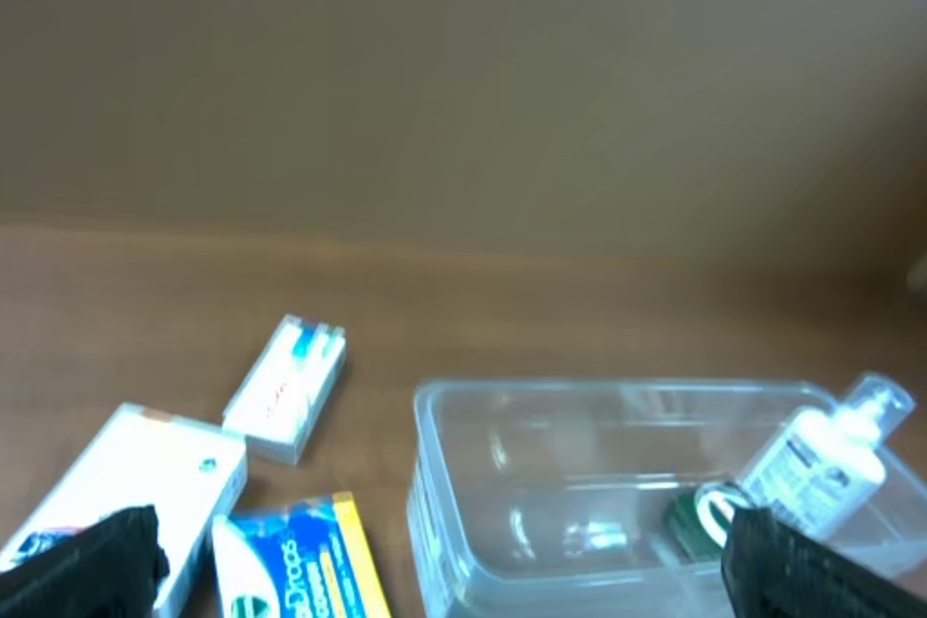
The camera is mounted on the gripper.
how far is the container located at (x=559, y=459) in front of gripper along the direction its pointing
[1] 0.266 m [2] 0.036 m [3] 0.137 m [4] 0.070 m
[1] 0.266 m

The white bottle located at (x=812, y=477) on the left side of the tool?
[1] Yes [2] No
[2] No

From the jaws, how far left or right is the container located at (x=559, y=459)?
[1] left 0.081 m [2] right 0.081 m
[2] right 0.081 m

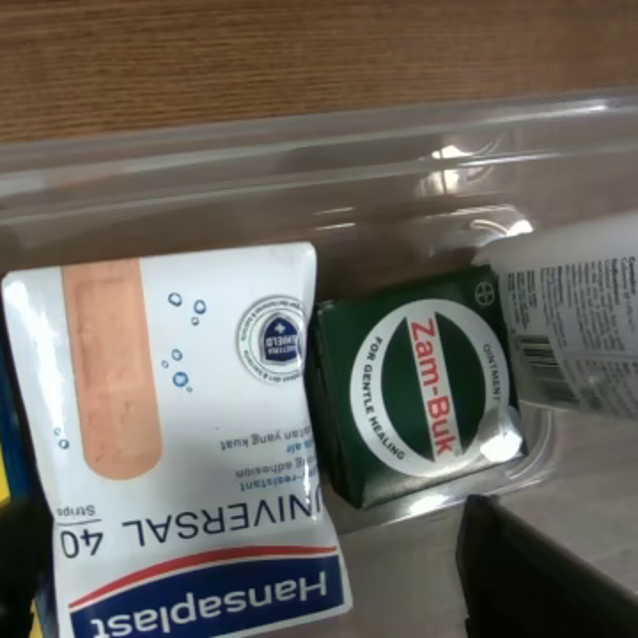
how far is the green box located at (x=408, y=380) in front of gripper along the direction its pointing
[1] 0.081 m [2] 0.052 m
[1] 0.081 m

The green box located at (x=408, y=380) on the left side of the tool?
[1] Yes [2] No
[2] No

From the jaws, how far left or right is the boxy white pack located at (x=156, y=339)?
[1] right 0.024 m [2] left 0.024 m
[2] left 0.024 m

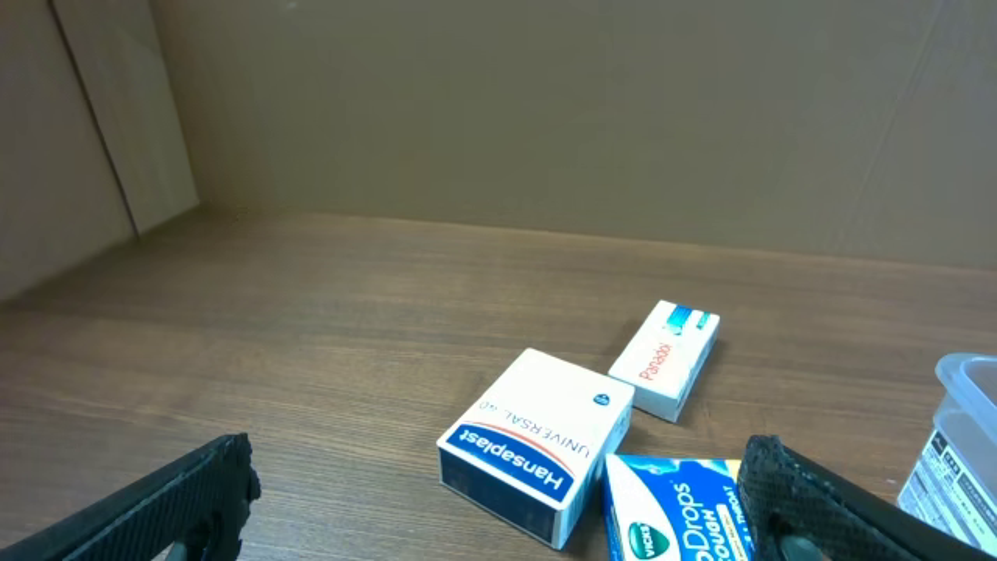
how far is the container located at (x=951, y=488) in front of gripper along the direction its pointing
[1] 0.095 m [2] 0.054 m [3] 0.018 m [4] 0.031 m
[1] 0.095 m

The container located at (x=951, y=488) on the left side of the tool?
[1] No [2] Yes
[1] No

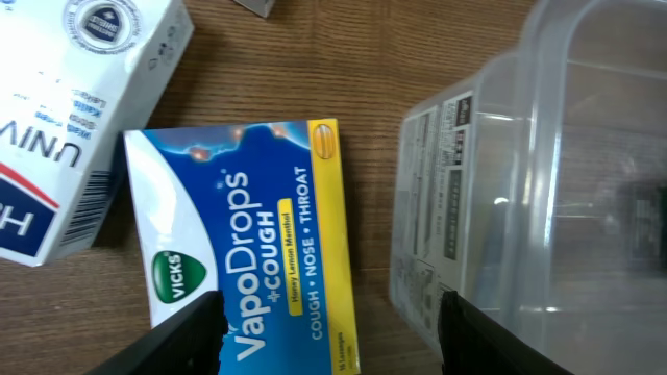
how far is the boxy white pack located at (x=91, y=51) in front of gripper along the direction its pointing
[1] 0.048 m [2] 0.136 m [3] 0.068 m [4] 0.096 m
[1] 0.048 m

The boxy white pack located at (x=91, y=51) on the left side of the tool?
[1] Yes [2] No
[1] Yes

